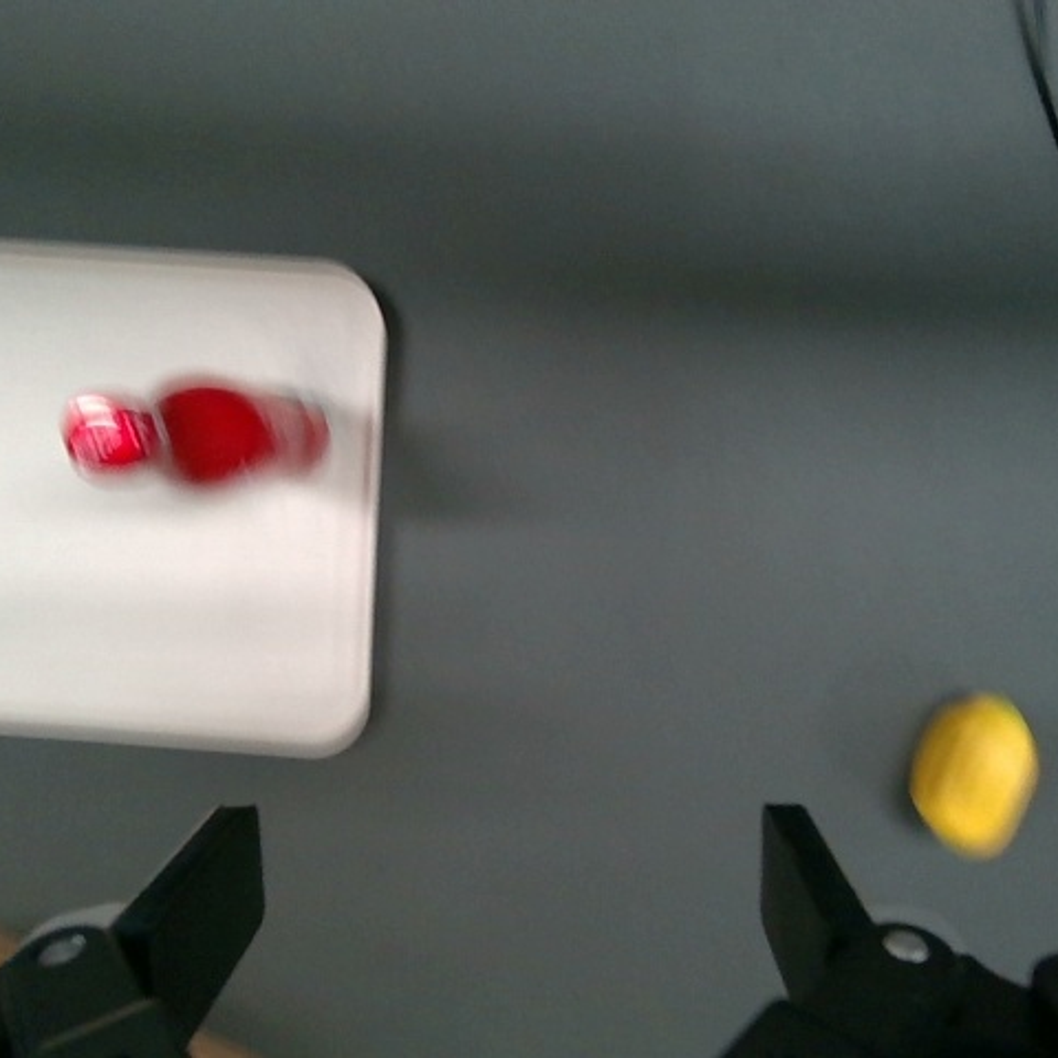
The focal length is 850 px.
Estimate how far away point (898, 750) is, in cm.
49.3
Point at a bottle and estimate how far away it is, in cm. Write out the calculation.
Position in the image: (208, 430)
Edge pixels: (195, 380), (195, 483)
Size in the image = 483 - 380 = 103 px
Physical size ≈ 4.4 cm
Depth = focal length * physical size / size in the image = 850 * 4.4 / 103 = 36.3 cm
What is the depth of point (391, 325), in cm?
46.6
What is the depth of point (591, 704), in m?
0.489
